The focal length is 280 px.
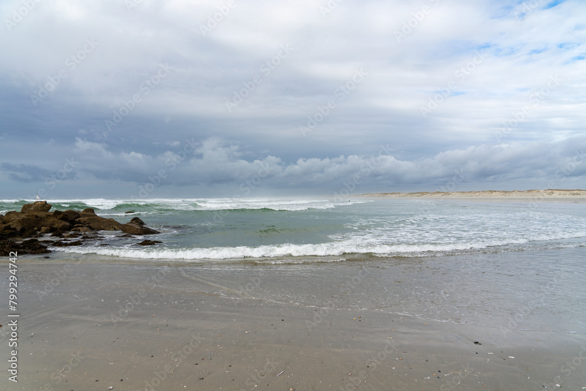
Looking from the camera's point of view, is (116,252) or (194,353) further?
(116,252)

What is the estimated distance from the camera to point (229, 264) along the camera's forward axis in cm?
984

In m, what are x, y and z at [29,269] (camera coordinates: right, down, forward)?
(-8.45, 2.39, 9.09)

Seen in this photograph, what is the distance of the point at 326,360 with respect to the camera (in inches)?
150

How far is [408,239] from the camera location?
44.8ft

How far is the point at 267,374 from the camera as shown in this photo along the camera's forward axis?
3.53 meters

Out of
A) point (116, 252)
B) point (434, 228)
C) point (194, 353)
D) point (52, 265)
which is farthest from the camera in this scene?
point (434, 228)

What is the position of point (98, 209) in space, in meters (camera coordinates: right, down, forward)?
(-25.61, 1.85, 37.25)

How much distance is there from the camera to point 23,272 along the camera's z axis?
8781 millimetres

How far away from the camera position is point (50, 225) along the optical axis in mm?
16594

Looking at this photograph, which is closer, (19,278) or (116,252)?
(19,278)

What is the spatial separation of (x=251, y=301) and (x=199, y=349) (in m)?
2.04

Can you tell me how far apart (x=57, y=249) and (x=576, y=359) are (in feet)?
54.4

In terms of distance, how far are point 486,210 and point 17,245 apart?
39773 millimetres

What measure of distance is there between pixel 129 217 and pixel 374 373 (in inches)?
1147

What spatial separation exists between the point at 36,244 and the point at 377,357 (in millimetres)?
15529

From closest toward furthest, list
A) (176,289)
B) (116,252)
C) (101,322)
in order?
(101,322) → (176,289) → (116,252)

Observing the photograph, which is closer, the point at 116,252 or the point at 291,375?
the point at 291,375

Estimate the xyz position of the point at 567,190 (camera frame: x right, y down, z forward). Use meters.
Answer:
(75.68, -1.29, 78.12)

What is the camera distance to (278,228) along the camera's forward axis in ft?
59.4

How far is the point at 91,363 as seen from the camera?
150 inches

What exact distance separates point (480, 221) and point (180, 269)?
20.9m

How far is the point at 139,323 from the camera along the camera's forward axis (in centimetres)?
499
